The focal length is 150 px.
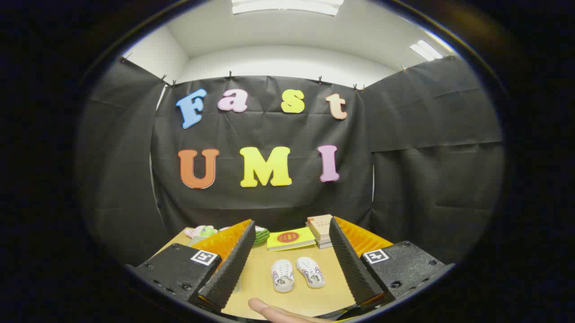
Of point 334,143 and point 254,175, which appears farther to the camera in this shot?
point 334,143

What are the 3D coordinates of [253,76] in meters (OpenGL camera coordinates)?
(-0.344, 0.938, -1.059)

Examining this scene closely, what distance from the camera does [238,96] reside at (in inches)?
40.36

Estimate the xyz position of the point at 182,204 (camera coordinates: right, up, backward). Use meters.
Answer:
(-0.819, -0.321, -0.845)

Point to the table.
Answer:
(258, 278)

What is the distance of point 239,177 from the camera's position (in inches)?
38.71

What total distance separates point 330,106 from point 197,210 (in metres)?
1.435

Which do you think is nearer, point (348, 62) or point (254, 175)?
point (254, 175)

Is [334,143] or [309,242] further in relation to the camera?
[334,143]

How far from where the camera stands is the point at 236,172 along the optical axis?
0.983 meters

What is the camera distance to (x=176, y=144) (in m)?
0.893

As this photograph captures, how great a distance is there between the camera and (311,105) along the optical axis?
1.145 m

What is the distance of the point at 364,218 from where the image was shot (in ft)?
3.716

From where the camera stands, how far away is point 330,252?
2.142 feet

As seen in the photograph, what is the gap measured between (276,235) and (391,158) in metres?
1.053

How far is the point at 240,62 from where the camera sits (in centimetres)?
108.0

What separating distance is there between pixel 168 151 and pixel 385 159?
5.770 feet

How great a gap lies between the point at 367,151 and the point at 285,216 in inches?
36.19
